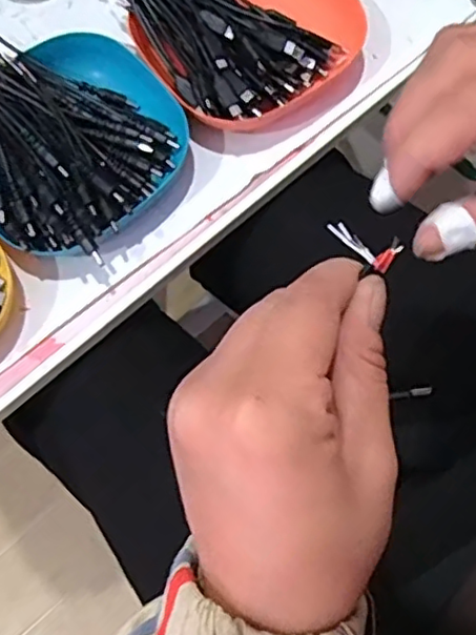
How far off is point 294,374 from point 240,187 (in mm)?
257

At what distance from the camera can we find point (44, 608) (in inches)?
34.61

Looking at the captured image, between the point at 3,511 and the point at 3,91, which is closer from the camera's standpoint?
the point at 3,91

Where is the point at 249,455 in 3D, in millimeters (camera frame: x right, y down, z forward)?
(3, 37, 179)

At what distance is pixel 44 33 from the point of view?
0.475m

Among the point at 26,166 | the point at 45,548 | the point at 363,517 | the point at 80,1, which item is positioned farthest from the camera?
the point at 45,548

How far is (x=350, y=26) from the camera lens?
0.432 meters

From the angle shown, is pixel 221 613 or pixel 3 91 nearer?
pixel 221 613

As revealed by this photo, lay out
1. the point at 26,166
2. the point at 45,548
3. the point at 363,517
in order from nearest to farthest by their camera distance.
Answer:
the point at 363,517, the point at 26,166, the point at 45,548

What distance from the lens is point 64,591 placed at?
2.910 feet

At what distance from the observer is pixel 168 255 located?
41.6cm

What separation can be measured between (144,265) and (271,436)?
0.830 feet

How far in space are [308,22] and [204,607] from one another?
0.380 meters

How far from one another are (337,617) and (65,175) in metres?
0.296

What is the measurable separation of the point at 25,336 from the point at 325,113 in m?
0.241

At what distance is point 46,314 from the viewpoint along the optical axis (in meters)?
0.409

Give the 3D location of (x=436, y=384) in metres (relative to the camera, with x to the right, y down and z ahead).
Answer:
(0.127, 0.043, 0.416)

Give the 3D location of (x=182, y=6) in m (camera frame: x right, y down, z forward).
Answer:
(-0.036, -0.199, 0.420)

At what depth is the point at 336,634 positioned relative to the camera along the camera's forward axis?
0.196 m

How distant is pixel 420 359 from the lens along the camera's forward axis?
0.418 meters

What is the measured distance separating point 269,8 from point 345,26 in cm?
5.4

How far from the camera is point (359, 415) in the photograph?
0.204m

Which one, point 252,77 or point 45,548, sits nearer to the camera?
point 252,77
